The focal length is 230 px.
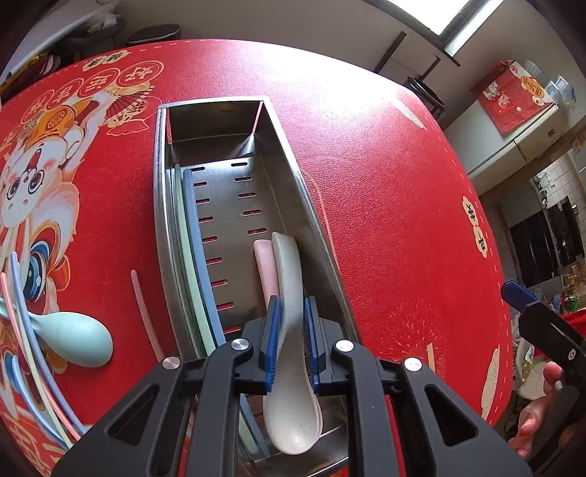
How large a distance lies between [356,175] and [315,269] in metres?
0.133

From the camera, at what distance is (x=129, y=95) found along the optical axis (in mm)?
174

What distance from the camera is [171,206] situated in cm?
13.4

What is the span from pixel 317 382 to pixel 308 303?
0.164ft

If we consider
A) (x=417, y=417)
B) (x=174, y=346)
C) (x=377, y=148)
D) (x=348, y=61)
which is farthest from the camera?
(x=348, y=61)

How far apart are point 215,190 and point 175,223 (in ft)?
0.142

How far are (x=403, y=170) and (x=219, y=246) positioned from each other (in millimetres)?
248

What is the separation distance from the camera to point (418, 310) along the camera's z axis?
19.0 centimetres

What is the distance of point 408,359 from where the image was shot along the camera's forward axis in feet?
0.221

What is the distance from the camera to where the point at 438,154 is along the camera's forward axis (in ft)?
1.084

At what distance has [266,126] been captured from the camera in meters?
0.169

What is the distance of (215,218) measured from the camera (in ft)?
0.523

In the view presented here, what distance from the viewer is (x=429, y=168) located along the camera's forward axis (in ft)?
0.961

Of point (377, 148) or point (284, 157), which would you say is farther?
point (377, 148)

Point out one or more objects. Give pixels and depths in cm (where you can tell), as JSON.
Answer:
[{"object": "mint spoon", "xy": [75, 339]}, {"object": "grey-white spoon", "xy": [291, 396], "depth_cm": 10.6}, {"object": "long steel utensil tray", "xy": [161, 206], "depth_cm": 11.0}, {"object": "pink chopstick", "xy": [145, 312], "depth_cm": 11.9}, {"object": "pink spoon", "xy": [264, 268], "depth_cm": 14.4}]

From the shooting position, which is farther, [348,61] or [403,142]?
[348,61]

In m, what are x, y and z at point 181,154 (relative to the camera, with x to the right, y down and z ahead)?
(-0.095, -0.078, 0.168)

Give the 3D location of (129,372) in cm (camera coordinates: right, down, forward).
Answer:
(-10.8, 8.5, 10.2)
